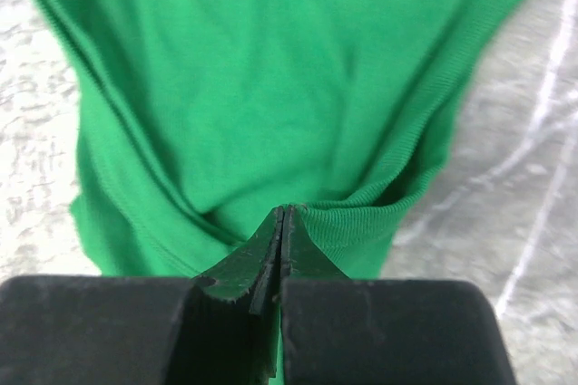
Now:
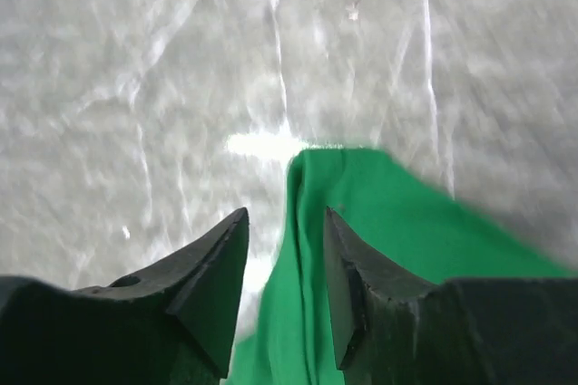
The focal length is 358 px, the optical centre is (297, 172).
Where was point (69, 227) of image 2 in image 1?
out of view
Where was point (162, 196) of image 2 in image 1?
out of view
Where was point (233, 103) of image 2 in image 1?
out of view
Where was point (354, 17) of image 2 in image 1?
out of view
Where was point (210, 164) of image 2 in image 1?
out of view
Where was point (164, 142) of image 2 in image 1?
out of view
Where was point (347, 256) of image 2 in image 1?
on the gripper
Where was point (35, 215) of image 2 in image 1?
out of view
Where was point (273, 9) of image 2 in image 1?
out of view
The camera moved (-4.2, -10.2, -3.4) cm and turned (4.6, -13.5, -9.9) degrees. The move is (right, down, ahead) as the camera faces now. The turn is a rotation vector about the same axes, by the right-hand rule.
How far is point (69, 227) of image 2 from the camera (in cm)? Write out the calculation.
Same point in image 1: out of view, so can't triangulate
Estimated depth ≈ 32.7 cm
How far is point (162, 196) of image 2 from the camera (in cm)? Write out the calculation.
Same point in image 1: out of view, so can't triangulate
Estimated depth ≈ 29.0 cm
